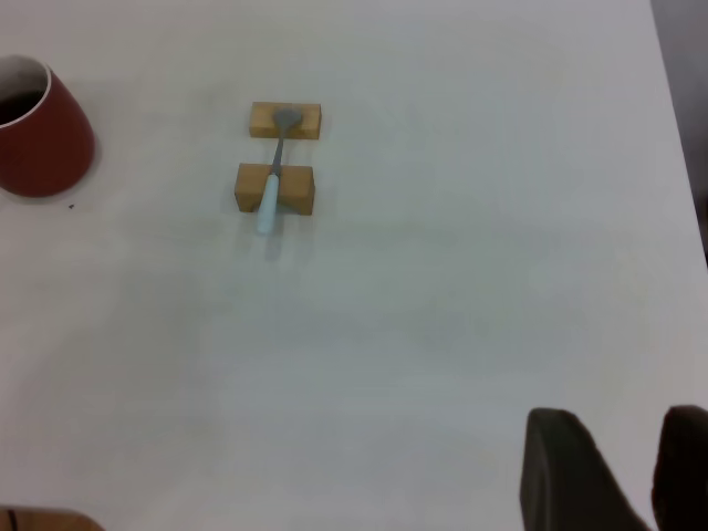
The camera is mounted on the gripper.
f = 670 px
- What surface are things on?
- They are on a smooth, pale whitish-grey tabletop.
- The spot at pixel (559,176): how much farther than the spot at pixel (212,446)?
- 4.4 in
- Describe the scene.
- A small utensil with a light blue handle and a grey head rests across two wooden blocks on a pale surface. A dark red, cup-like container is at the left edge, and part of a brown object shows in the bottom left corner. Two dark gripper fingers reach in at the bottom right.
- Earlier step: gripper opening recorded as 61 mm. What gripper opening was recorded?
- The recorded gripper opening was 61 mm.
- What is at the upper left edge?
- It is a dark red, round container that looks like a cup.
